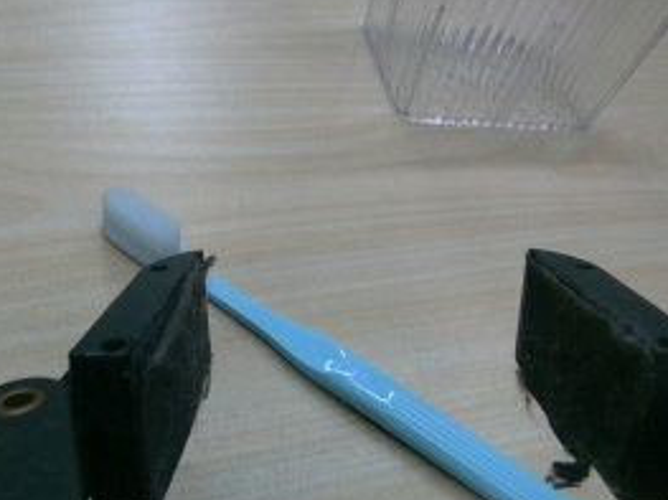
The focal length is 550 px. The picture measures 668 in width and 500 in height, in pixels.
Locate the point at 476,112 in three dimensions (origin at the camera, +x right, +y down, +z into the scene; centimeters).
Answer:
(6.3, -6.1, 24.5)

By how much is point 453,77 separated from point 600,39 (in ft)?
0.19

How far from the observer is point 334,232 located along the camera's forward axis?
19.1 cm

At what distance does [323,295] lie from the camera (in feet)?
0.57

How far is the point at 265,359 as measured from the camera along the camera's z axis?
158 mm

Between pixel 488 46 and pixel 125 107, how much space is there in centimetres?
14.4

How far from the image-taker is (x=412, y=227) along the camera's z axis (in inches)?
7.87

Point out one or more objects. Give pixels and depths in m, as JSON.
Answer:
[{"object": "toothbrush", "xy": [356, 374], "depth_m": 0.154}, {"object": "container", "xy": [532, 31], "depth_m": 0.214}]

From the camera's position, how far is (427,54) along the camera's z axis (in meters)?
0.22

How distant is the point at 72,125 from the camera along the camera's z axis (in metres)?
0.20

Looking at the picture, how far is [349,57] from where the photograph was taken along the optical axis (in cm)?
27.0

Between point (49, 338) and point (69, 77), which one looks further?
point (69, 77)

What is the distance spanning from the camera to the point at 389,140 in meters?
0.23

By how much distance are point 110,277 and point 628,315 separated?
138 mm

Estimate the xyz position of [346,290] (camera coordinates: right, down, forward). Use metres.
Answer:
(0.004, 0.013, 0.178)

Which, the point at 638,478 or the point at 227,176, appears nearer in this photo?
the point at 638,478

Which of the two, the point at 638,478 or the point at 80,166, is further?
the point at 80,166

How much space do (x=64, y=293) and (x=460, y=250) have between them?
13.0cm
